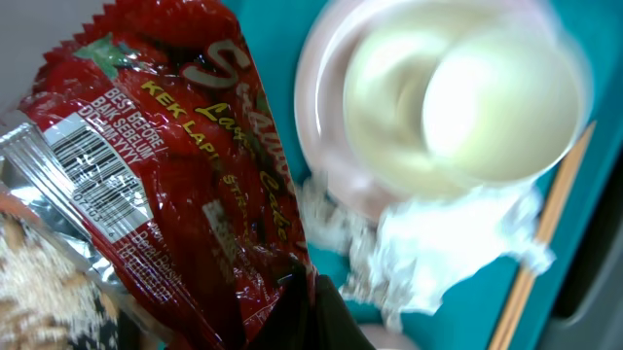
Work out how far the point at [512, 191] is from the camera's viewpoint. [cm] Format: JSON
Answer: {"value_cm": 20.6}
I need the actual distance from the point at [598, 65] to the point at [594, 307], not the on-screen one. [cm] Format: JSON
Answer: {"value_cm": 17.6}
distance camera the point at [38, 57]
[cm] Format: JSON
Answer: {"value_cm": 22.8}
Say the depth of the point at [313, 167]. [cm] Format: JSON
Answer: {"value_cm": 22.2}
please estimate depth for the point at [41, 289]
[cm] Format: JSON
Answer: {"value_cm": 25.5}
